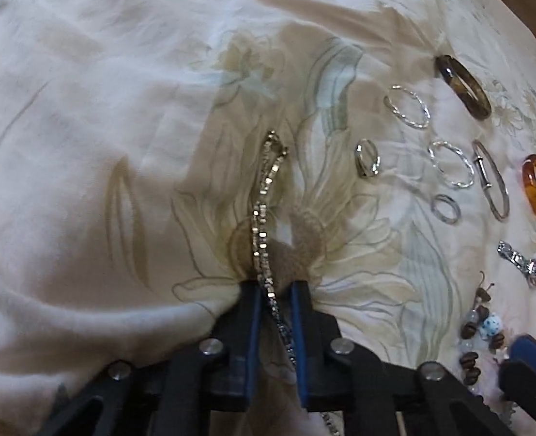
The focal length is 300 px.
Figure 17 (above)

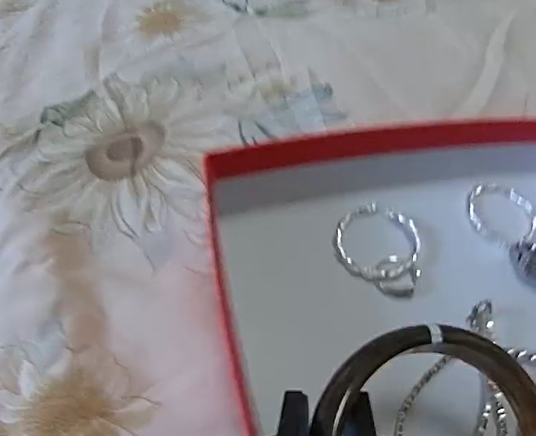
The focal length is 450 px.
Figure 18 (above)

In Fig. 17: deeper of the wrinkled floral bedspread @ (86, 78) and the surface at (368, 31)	The surface at (368, 31).
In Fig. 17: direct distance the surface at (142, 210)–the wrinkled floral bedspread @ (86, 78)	6 centimetres.
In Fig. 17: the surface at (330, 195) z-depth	12 centimetres.
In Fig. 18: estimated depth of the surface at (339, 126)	25 centimetres.
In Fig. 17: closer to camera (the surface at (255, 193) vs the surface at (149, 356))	The surface at (149, 356).
